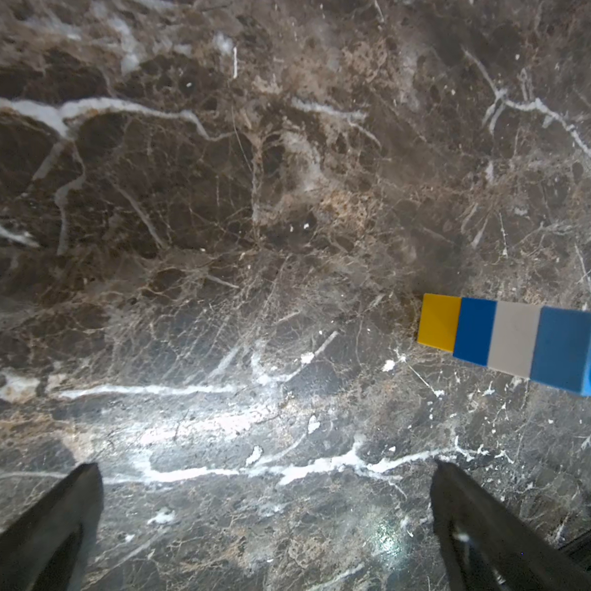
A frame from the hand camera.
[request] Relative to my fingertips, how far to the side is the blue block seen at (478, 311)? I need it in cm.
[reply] 11 centimeters to the right
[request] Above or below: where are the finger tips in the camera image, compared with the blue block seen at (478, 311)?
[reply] below
